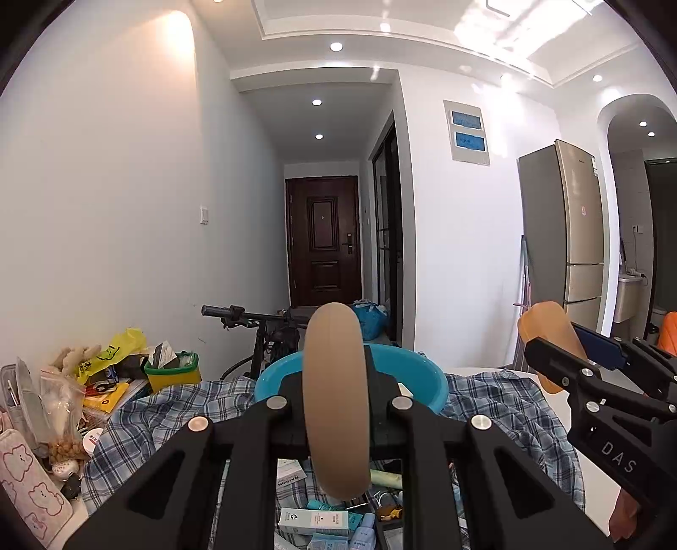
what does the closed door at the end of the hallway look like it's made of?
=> dark brown wood
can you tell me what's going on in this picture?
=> a black gripper with tan pads is held over a cluttered surface with a plaid cloth, in a white-walled home with a hallway leading to a door.
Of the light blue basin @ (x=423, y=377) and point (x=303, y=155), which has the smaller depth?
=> the light blue basin @ (x=423, y=377)
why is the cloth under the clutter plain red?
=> it isn't plain red, it's a plaid cloth in dark blue and white tones.
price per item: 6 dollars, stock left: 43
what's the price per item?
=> the price per item is 6 dollars.
